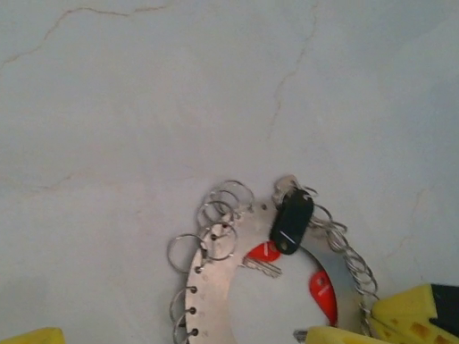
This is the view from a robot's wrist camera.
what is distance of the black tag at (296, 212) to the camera 234 millimetres.
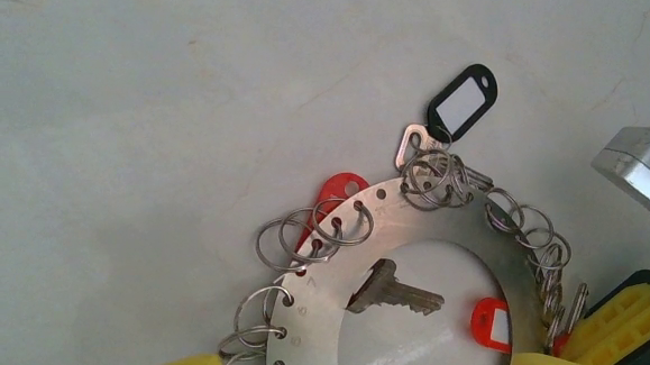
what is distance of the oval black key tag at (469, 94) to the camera 204 millimetres.
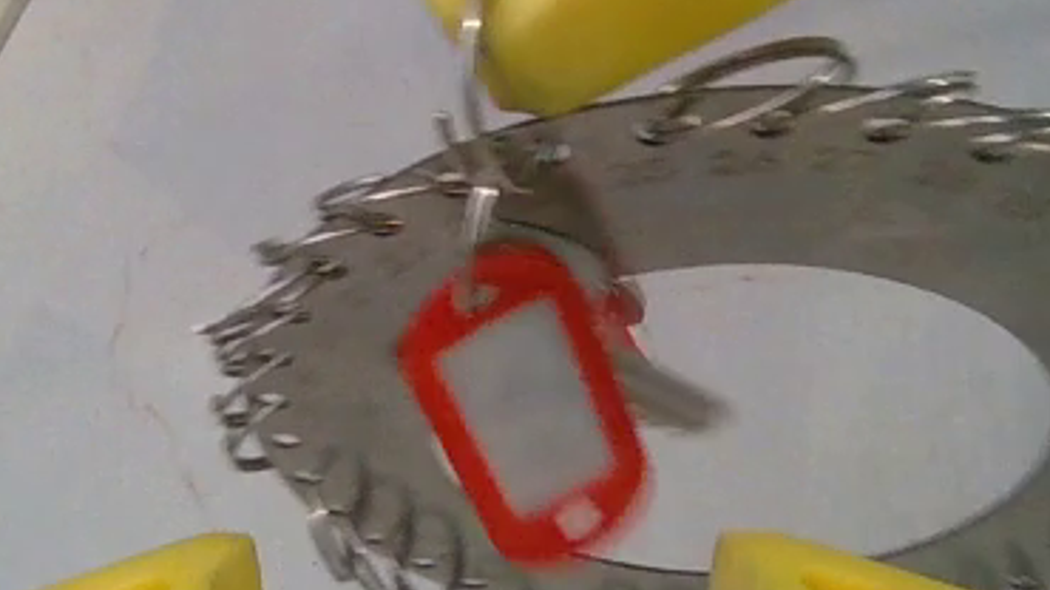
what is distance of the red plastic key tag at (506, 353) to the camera 123 millimetres.
